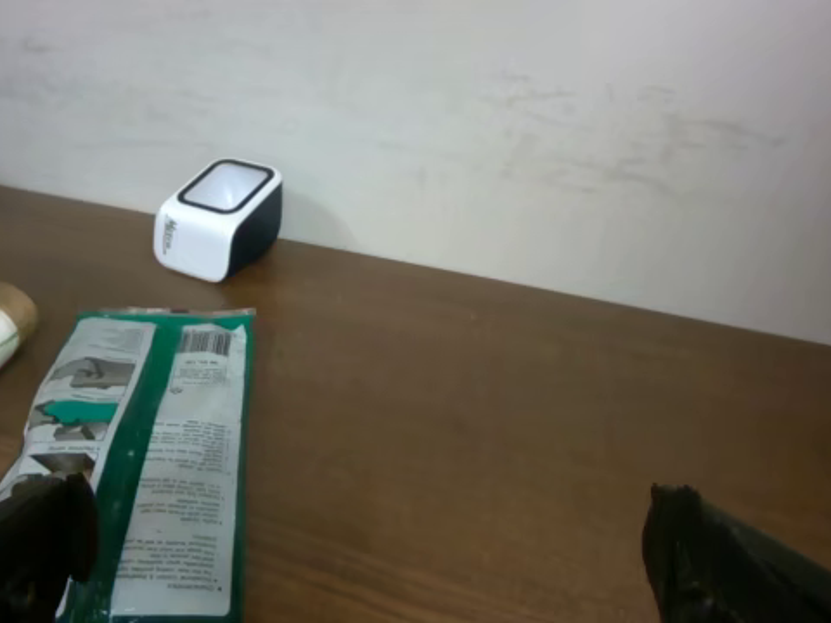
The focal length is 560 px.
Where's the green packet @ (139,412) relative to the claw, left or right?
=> The answer is left.
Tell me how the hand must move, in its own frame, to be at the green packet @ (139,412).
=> You'd move 0.132 m left, 0.126 m down and 0.209 m forward.
